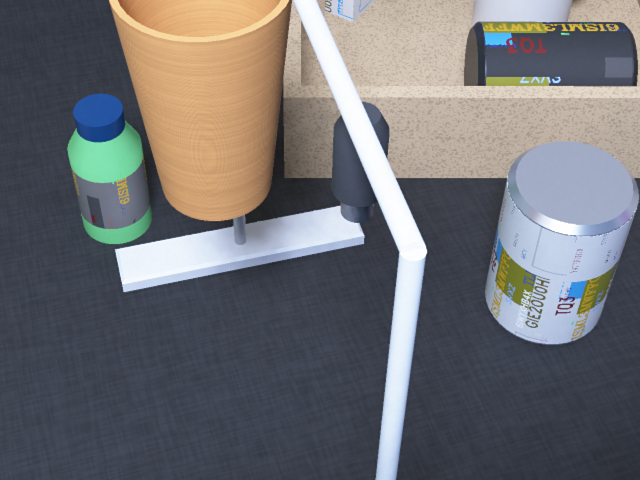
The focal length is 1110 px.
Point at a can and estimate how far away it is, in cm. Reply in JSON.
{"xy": [559, 241], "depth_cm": 61.5}
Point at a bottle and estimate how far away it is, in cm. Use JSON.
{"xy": [109, 171], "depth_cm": 68.9}
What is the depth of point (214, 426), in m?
0.65
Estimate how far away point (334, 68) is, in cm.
36.7
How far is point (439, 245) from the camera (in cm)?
74.3
